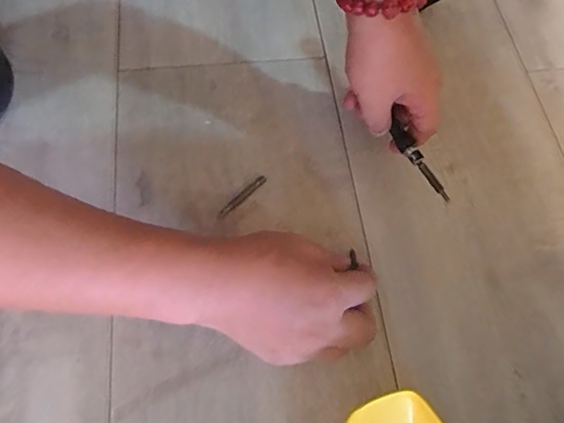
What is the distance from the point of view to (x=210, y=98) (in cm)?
43.1

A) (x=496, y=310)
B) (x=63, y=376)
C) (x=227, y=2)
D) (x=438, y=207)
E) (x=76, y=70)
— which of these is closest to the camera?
(x=63, y=376)

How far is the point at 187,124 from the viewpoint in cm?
41.6

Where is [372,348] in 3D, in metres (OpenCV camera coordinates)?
(0.067, 0.101, 0.340)

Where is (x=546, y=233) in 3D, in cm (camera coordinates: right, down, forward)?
(22.3, 1.8, 38.7)

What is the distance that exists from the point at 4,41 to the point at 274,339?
0.40 m

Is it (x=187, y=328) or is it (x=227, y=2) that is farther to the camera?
(x=227, y=2)

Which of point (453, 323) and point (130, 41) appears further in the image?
point (130, 41)

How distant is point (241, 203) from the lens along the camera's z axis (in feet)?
1.26

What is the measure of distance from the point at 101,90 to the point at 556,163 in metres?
0.43

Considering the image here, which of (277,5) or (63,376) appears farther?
(277,5)

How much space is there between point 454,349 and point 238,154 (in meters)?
0.23

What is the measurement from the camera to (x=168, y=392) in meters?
0.32

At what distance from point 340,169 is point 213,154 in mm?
113

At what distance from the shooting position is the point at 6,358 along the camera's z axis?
1.071ft

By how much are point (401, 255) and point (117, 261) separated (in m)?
0.22

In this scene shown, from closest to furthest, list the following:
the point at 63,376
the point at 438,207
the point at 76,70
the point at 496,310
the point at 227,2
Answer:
the point at 63,376, the point at 496,310, the point at 438,207, the point at 76,70, the point at 227,2

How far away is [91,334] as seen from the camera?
0.33 meters

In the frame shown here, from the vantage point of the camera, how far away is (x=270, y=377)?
0.33 meters

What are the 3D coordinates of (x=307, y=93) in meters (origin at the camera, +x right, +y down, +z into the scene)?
(0.024, -0.112, 0.436)

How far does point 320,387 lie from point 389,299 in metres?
0.09

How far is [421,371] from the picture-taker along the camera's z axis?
1.101 feet

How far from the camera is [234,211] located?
0.38 meters
